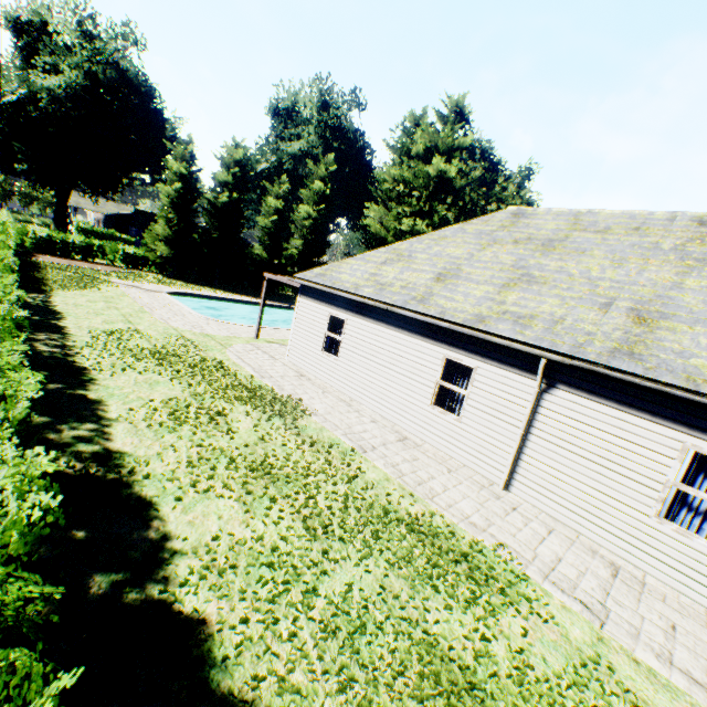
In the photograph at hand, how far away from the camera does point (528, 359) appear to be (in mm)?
8055

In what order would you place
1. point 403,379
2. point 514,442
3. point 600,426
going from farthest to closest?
point 403,379 → point 514,442 → point 600,426

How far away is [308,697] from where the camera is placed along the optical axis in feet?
11.1

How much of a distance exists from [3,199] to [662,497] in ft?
307

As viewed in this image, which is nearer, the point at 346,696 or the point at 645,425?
the point at 346,696

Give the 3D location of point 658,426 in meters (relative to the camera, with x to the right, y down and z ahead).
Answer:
(5.57, 1.34, 6.44)

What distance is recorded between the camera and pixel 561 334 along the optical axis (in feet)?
25.4

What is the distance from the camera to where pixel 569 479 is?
743 centimetres

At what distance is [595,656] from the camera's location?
4.51 m

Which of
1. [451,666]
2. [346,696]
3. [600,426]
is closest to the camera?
[346,696]

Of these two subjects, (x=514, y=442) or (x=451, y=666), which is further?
(x=514, y=442)

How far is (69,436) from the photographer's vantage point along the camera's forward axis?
6.42 meters

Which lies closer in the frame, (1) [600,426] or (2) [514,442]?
(1) [600,426]

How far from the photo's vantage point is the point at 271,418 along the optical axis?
9.13 metres

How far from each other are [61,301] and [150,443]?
13219mm

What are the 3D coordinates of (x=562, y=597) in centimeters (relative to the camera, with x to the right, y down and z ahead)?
(323, 375, 545)

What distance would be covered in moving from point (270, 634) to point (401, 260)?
11.1 meters

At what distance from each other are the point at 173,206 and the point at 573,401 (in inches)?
1353

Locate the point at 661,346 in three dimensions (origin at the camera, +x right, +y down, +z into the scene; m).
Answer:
(5.91, -0.14, 6.79)

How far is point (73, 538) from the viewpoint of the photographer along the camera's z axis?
14.6 feet

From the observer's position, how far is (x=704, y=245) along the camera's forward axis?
8.70 meters

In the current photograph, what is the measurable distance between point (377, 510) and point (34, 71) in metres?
49.8

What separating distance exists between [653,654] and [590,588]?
103 centimetres
